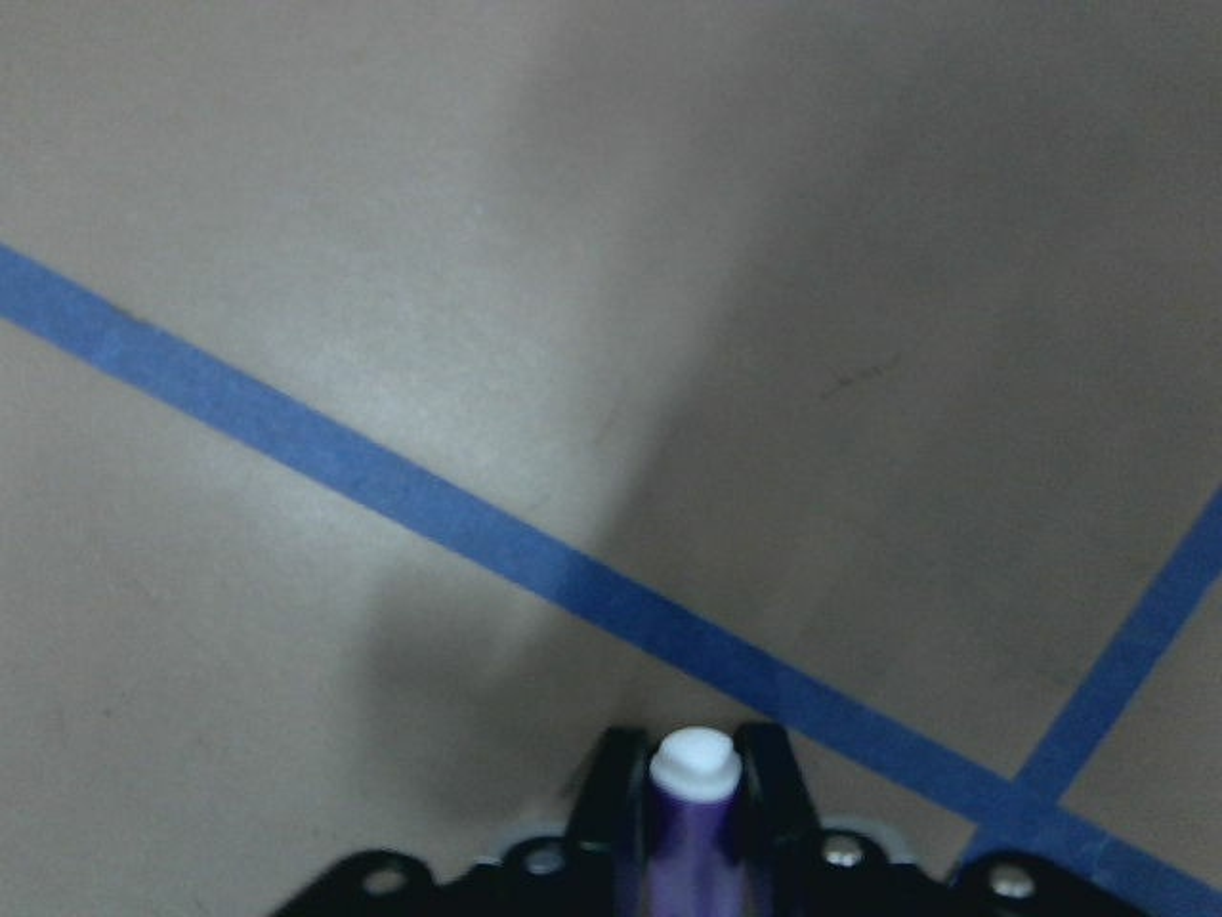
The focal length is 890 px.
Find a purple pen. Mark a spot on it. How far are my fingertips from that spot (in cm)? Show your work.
Where the fingertips would meet: at (684, 779), depth ~ 16.0 cm
Purple pen: at (694, 768), depth ~ 14.0 cm
Forward = object depth - fingertip depth = 14.0 - 16.0 = -2.0 cm
Right of the fingertips ~ 0.0 cm
Down from the fingertips ~ -0.9 cm
Distance = sqrt(forward**2 + right**2 + down**2) = sqrt((-2.0)**2 + 0.0**2 + (-0.9)**2) = 2.2 cm
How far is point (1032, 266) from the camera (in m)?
0.138
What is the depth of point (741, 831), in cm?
12.2
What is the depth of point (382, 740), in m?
0.149
